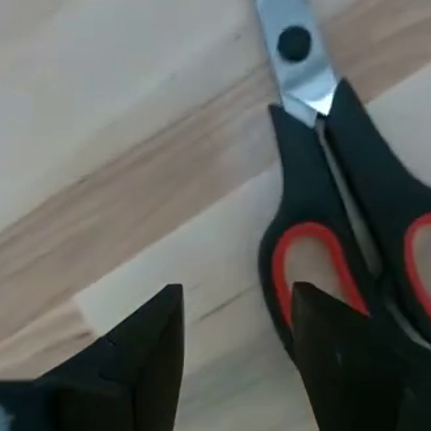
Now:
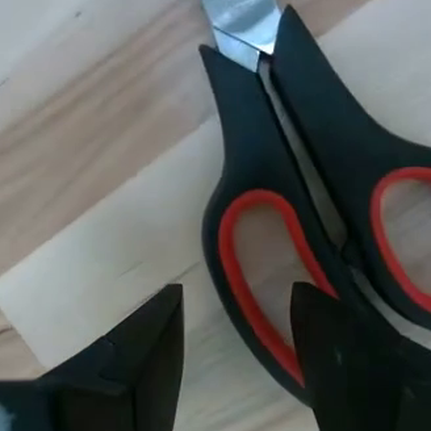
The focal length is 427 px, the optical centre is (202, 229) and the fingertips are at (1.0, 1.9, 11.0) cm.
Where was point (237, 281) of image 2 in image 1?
[285, 303]
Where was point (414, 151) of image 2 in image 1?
out of view
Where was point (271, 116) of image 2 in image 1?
[323, 162]
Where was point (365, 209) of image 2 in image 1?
[399, 246]
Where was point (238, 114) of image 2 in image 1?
[296, 159]
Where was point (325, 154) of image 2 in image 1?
[367, 197]
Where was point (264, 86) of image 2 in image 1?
[319, 139]
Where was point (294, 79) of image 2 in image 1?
[344, 134]
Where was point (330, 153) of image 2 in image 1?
[371, 196]
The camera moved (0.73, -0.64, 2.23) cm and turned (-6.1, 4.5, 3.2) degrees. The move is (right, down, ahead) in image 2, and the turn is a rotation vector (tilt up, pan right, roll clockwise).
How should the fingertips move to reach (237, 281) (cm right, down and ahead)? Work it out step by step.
In image 1: (285, 303)
Lens distortion: small
With the camera's turn undone = (285, 303) rotated by (6.1, -4.5, -3.2) degrees = (252, 253)
Disparity in y = 253 - 281 = -28 px
Pixels from centre = 253 - 229 = 24 px
Depth = (focal length * move down - pixels from centre * move ahead) / disparity = (427 * (-0.64) - 24 * 2.23) / (-28) = (-273.28 - 53.52) / (-28) = -326.8 / (-28) = 11.7 cm
Right of the camera = (x - centre x) * depth / focal length = (237 - 202) * 11.7 / 427 = 1.0 cm
Down from the camera = (y - centre y) * depth / focal length = (281 - 229) * 11.7 / 427 = 1.4 cm
Offset = (right, down, depth) - fingertips = (1.0, 1.4, 11.7) - (1.0, 1.9, 11.0) = (0.0, -0.5, 0.7) cm
Between the fingers? maybe
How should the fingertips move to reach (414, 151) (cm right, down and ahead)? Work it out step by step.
In image 1: out of view, so can't triangulate
Depth ≈ 9.8 cm
Right of the camera = (x - centre x) * depth / focal length = (414 - 202) * 9.8 / 427 = 4.9 cm
Down from the camera = (y - centre y) * depth / focal length = (151 - 229) * 9.8 / 427 = -1.8 cm
Offset = (right, down, depth) - fingertips = (4.9, -1.8, 9.8) - (1.0, 1.9, 11.0) = (3.9, -3.7, -1.2) cm
Between the fingers? no
